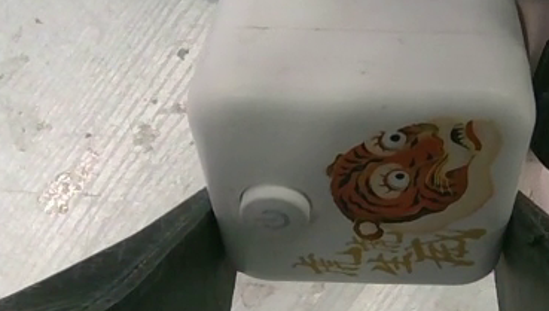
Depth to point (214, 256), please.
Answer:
13.2cm.
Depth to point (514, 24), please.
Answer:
10.5cm.
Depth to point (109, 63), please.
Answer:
24.9cm.
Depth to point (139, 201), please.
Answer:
25.3cm.
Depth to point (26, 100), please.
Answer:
24.9cm.
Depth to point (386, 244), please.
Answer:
11.9cm.
